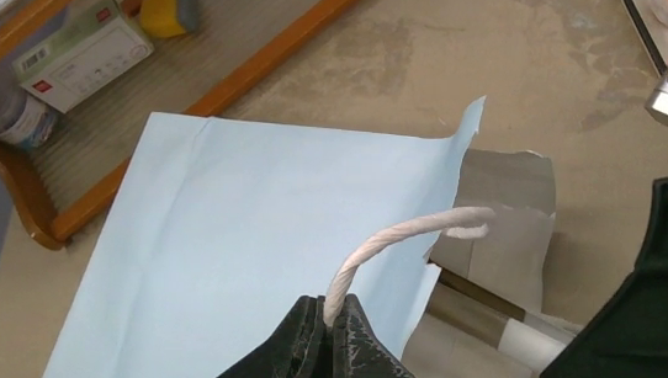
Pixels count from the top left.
Operator: Tell me the distance from the viewpoint to the point at column 378, row 217. [mm] Return JSON.
Robot: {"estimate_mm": 382}
Operator: So how far away from us is the point at column 81, row 305 in this picture in mm? Return JSON.
Robot: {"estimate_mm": 462}
Operator: Checking: how far is the point at column 317, row 47 from my camera right now in mm? Return JSON.
Robot: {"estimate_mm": 496}
Operator: which of the point at column 250, row 254 and the point at column 77, row 147 does the camera see from farther away
Return JSON.
Robot: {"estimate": "point at column 77, row 147"}
Operator: In this picture, how far from the camera is the point at column 146, row 208 in mm? Return JSON.
Robot: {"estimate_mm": 462}
Operator: Distance between the point at column 317, row 47 and the point at column 327, row 22 please
[mm] Return JSON.
Robot: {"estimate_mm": 23}
Operator: How far is the point at column 327, row 22 from where the picture was taken in mm? Return JSON.
Robot: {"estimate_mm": 489}
